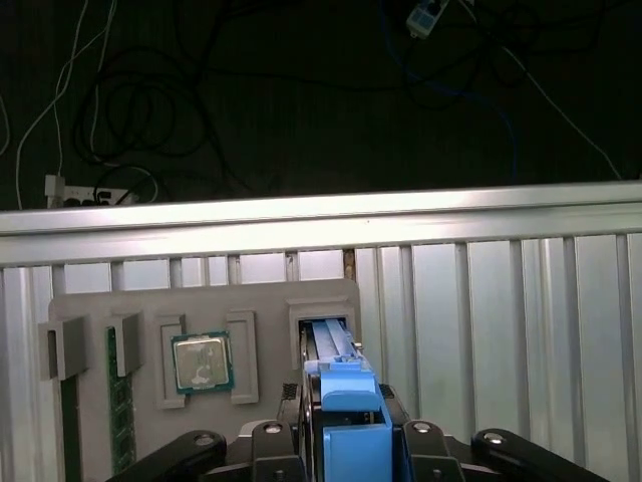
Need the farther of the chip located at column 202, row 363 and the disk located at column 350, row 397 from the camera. The chip is further away.
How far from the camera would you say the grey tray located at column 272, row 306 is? I'd say 264 mm.
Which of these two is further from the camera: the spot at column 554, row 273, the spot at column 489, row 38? The spot at column 489, row 38 sits farther back.
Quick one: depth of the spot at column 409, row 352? 277 mm.
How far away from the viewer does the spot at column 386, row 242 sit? Estimated at 277 mm.
